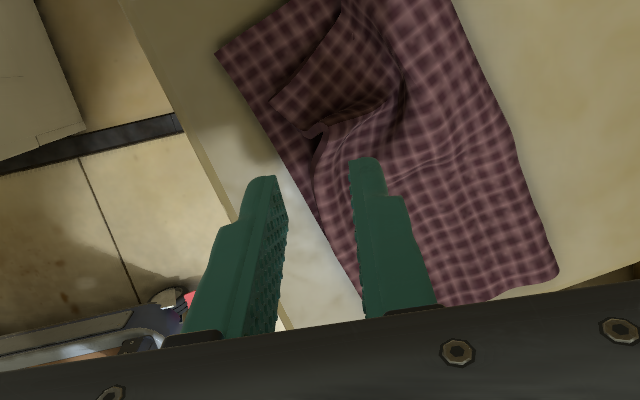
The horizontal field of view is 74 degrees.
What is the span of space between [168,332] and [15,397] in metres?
0.684

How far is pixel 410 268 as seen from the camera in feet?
0.301

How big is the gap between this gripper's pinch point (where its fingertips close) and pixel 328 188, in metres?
0.065

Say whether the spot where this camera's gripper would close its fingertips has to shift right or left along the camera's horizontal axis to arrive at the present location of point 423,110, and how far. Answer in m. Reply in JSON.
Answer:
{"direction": "right", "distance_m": 0.048}

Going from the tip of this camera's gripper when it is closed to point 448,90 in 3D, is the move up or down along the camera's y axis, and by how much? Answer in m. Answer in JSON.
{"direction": "up", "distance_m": 0.046}

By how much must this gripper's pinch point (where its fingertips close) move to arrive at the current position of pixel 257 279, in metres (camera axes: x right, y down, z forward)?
(-0.014, 0.023, -0.048)

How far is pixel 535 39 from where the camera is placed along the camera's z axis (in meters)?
0.216

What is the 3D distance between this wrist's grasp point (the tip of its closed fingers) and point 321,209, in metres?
0.068

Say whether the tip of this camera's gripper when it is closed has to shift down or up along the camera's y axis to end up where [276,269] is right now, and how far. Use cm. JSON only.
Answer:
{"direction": "down", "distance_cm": 2.4}

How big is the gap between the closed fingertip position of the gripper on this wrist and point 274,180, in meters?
0.017

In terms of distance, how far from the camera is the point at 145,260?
791mm

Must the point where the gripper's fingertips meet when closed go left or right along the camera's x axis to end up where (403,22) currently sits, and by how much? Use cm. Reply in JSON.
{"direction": "right", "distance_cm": 3.7}

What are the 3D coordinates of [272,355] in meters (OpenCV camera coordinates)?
(-0.007, 0.023, 0.063)

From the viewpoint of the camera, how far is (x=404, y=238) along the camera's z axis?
0.333ft

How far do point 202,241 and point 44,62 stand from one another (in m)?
0.372

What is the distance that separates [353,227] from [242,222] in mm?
117

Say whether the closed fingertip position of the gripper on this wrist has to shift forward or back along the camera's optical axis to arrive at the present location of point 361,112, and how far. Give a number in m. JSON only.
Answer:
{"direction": "forward", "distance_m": 0.046}

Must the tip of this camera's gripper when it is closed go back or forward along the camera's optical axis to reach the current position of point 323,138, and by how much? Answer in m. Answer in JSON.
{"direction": "forward", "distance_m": 0.040}

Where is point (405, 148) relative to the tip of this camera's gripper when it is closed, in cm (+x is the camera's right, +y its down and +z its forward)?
(4.2, -2.2, 5.1)

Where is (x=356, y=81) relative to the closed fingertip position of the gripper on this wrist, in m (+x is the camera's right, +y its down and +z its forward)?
(0.019, -0.055, 0.057)
